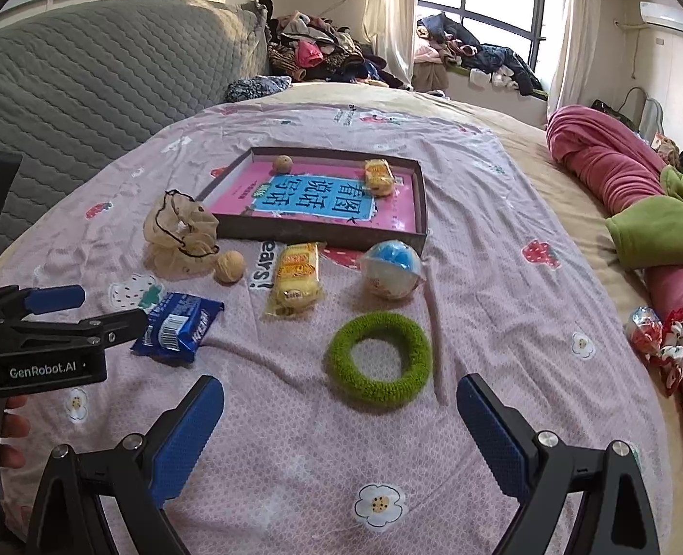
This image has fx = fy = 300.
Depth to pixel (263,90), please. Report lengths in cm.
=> 113cm.
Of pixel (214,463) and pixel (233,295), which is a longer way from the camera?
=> Pixel (233,295).
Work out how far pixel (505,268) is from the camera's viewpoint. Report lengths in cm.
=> 32cm.
